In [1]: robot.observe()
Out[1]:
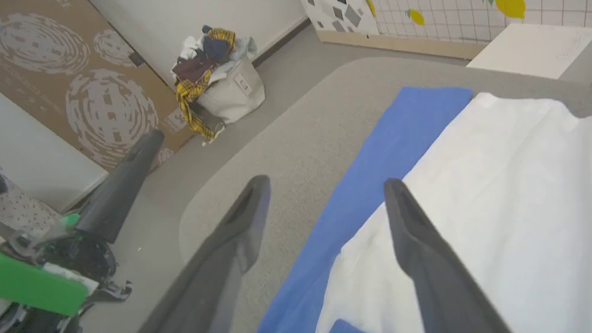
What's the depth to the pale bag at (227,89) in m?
1.6
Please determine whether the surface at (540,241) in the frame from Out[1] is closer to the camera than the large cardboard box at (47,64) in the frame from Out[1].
Yes
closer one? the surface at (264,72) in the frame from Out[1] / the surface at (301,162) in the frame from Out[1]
surface at (301,162) in the frame from Out[1]
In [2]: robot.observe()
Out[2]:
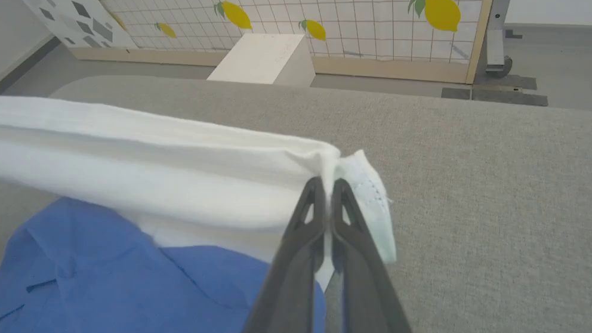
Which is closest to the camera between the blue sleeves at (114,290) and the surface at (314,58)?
blue sleeves at (114,290)
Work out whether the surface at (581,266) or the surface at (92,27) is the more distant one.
surface at (92,27)
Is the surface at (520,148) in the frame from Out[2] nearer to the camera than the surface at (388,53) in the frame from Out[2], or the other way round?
surface at (520,148) in the frame from Out[2]
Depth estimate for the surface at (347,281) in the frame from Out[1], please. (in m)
0.3
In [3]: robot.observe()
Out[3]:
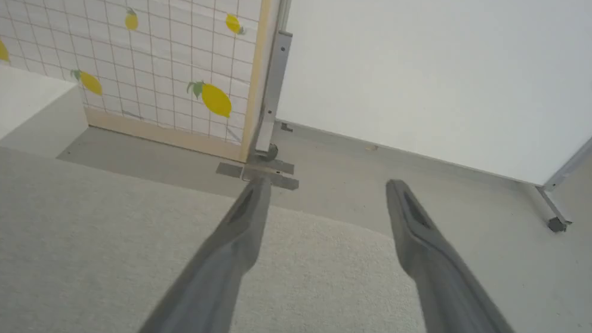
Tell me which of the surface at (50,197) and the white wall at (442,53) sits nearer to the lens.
surface at (50,197)
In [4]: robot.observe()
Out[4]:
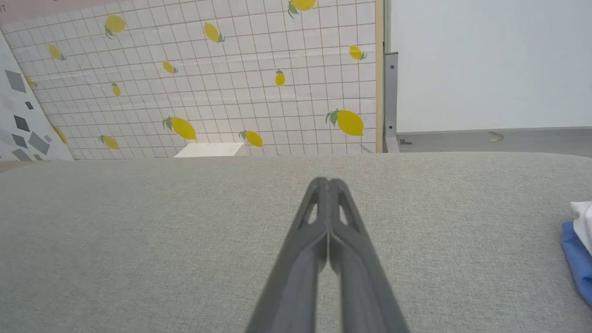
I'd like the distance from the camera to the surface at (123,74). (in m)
1.0
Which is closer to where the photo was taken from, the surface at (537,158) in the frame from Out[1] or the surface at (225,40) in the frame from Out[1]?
surface at (537,158) in the frame from Out[1]
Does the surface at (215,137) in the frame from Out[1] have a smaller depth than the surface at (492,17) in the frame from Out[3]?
No
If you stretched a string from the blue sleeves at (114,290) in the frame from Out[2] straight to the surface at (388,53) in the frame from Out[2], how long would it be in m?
0.8
